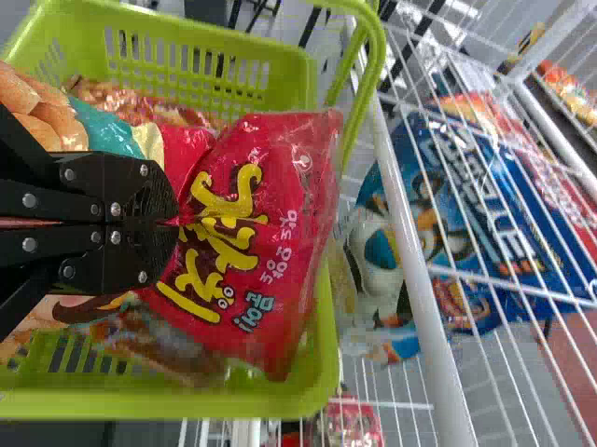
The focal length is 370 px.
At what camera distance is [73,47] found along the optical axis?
366 mm

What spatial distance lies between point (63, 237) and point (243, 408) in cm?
15.7

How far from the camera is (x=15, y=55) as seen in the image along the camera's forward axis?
0.942ft

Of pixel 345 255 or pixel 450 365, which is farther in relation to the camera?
pixel 345 255

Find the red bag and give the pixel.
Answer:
(253, 233)

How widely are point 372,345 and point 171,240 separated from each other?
1.123ft

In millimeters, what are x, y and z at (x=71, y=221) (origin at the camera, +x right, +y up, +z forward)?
(-71, 0, 112)

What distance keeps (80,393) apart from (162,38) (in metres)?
0.34

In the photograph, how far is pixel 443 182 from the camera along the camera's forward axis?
396mm

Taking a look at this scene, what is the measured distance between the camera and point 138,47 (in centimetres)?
38.4

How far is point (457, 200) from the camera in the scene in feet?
1.22

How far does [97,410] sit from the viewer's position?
0.20m

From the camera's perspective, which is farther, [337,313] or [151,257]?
[337,313]

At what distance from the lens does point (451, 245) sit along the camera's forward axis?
362 millimetres

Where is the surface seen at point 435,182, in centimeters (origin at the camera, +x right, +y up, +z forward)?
(14.5, 4.3, 40.2)

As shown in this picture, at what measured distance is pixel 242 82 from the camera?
424 mm

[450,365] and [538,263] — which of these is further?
[538,263]

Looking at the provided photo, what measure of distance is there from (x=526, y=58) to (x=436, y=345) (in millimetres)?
456
